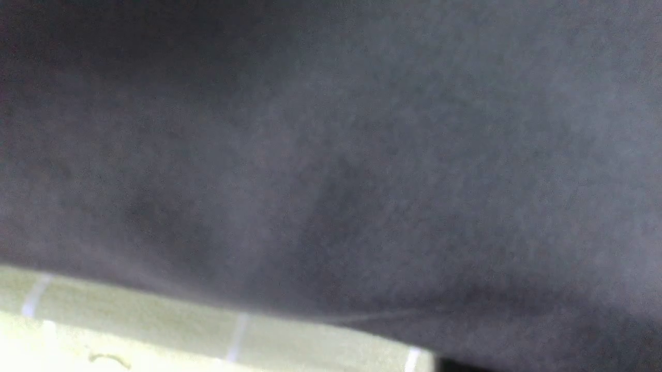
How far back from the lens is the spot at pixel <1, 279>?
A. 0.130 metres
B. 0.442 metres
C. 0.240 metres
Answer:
A
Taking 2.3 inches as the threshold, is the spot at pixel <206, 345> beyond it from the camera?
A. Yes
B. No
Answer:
A
